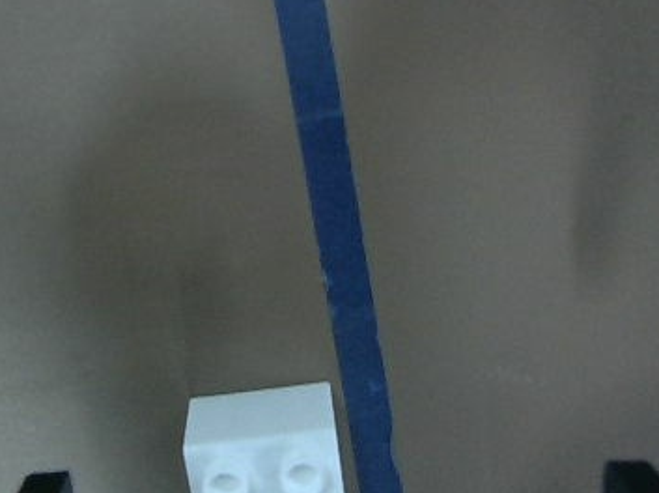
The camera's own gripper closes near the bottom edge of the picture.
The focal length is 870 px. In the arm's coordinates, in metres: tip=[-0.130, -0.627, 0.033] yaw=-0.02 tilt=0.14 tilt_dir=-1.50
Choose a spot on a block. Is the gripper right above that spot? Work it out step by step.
Block: pixel (262, 450)
Where the gripper would land: (322, 422)
Gap right in the image: about -0.013 m
Gap up in the image: about -0.005 m
Image right, in the arm's axes = (cos(yaw), sin(yaw)) = (cos(-0.02), sin(-0.02)) = (1.000, -0.020)
Image up, in the arm's axes = (-sin(yaw), cos(yaw)) = (0.020, 1.000)
Move = gap right * image right + gap up * image up = -0.013 * (1.000, -0.020) + (-0.005) * (0.020, 1.000) = (-0.013, -0.005) m
Goal = tip + move = (-0.130, -0.627) + (-0.013, -0.005) = (-0.143, -0.632) m
Length of the move = sqrt((-0.013)^2 + (-0.005)^2) = 0.014 m
Lined up (within 0.02 m)? 0.014 < 0.02, so yes
